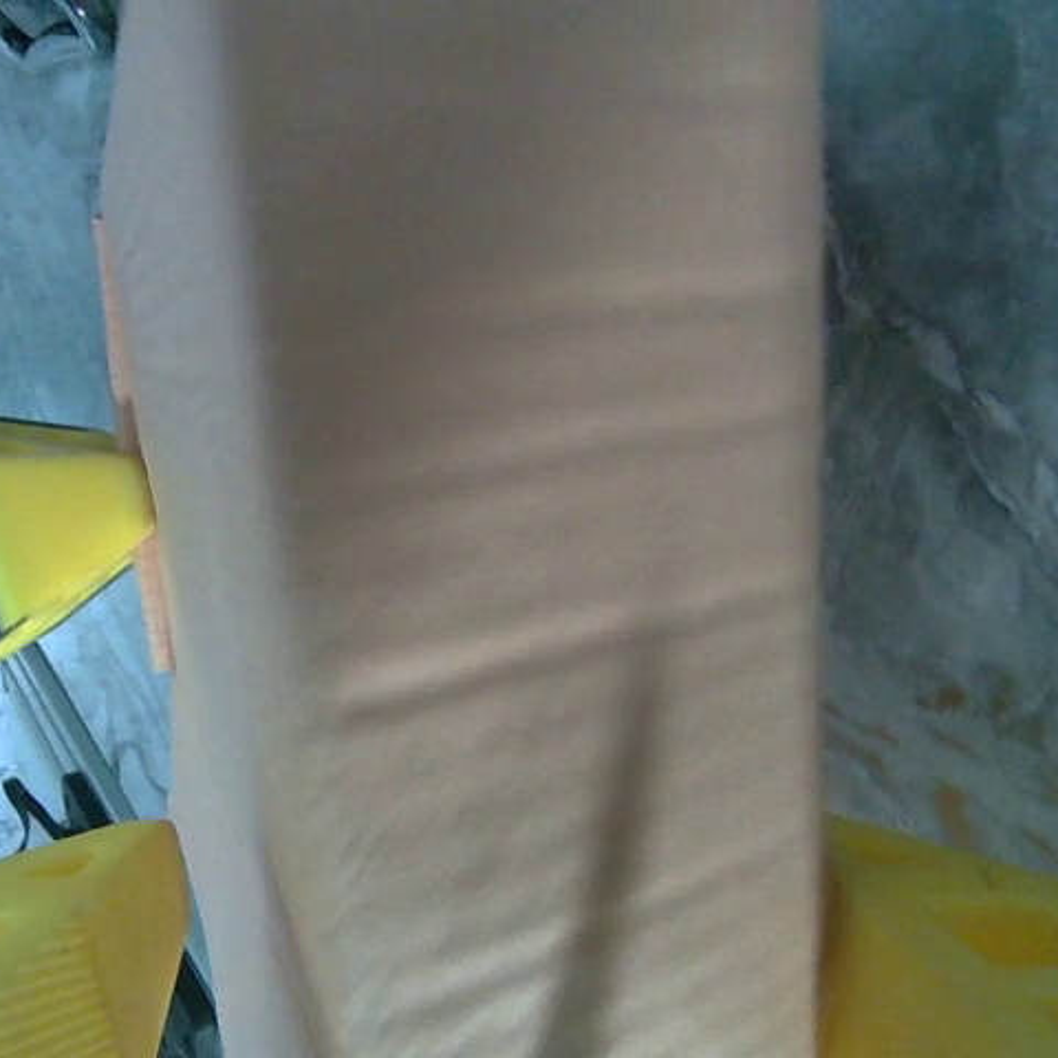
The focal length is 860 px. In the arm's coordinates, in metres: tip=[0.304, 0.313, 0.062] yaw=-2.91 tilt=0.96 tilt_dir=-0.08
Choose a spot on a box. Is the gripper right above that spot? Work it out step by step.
Box: at (503, 554)
Where the gripper would land: (729, 743)
Gap right in the picture ≈ 0.024 m, ignoring height (the point only appears left of the landing spot because of the viewpoint)
Gap up in the picture ≈ 0.040 m
Picture right, in the arm's axes = (cos(yaw), sin(yaw)) = (cos(-2.91), sin(-2.91)) = (-0.973, -0.230)
Picture up, in the arm's axes = (-sin(yaw), cos(yaw)) = (0.230, -0.973)
Move = gap right · picture right + gap up · picture up = 0.024 · (-0.973, -0.230) + 0.040 · (0.230, -0.973) = (-0.014, -0.044) m
Goal = tip + move = (0.304, 0.313) + (-0.014, -0.044) = (0.290, 0.269) m
Distance to move = √((-0.014)² + (-0.044)²) = 0.046 m
Lined up (within 0.02 m)? 0.046 ≥ 0.02, so no
